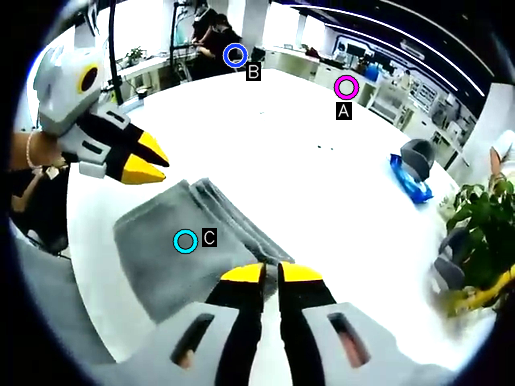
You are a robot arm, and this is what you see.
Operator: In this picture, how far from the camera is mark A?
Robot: approximately 194.8 cm
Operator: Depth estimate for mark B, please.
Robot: approximately 157.0 cm
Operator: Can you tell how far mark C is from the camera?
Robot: approximately 18.8 cm
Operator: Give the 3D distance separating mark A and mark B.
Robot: approximately 158.9 cm
